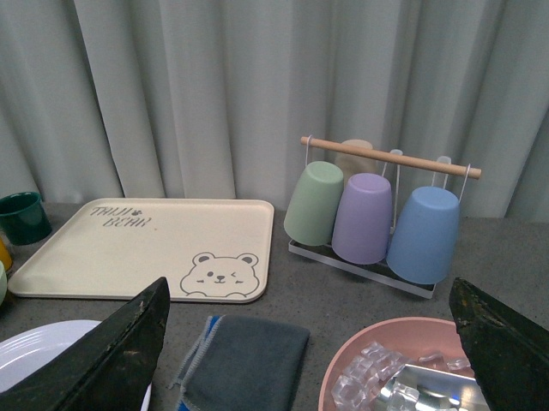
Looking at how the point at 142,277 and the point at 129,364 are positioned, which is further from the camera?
the point at 142,277

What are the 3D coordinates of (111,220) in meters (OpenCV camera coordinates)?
(-0.316, 0.021, 0.656)

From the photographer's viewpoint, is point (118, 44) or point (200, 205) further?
point (200, 205)

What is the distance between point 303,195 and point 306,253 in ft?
0.388

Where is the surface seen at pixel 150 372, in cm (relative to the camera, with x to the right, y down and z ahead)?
(-3.2, 4.2, 8.8)

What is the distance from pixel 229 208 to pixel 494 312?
626mm

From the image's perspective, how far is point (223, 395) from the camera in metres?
0.343

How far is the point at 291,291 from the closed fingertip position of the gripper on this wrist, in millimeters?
405

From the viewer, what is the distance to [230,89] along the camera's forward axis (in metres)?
0.597

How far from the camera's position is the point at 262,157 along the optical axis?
0.642 m

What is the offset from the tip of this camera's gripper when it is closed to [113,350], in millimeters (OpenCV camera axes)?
(-42, 7, -29)

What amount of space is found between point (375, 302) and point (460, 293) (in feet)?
1.317

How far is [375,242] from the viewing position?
449 mm

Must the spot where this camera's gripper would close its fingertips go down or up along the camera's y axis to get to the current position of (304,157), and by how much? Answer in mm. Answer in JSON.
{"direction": "up", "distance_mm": 116}

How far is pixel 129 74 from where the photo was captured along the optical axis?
1.830 feet

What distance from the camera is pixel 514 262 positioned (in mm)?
546

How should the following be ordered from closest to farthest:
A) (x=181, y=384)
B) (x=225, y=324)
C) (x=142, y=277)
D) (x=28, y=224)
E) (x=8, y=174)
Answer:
1. (x=181, y=384)
2. (x=225, y=324)
3. (x=142, y=277)
4. (x=28, y=224)
5. (x=8, y=174)

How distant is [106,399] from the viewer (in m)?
0.070

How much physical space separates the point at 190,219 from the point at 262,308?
0.873ft

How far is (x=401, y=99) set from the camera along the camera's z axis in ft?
1.980

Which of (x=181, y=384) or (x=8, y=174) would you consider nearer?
(x=181, y=384)

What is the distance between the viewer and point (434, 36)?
54.5cm

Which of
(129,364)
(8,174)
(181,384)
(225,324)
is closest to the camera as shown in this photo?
(129,364)

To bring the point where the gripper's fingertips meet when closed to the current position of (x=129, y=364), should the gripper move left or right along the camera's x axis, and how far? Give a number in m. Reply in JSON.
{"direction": "left", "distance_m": 0.041}

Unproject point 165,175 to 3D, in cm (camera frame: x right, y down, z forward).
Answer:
(-22.2, -6.8, 68.9)

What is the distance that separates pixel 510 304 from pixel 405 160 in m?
0.250

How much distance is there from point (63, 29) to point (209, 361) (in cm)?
54.6
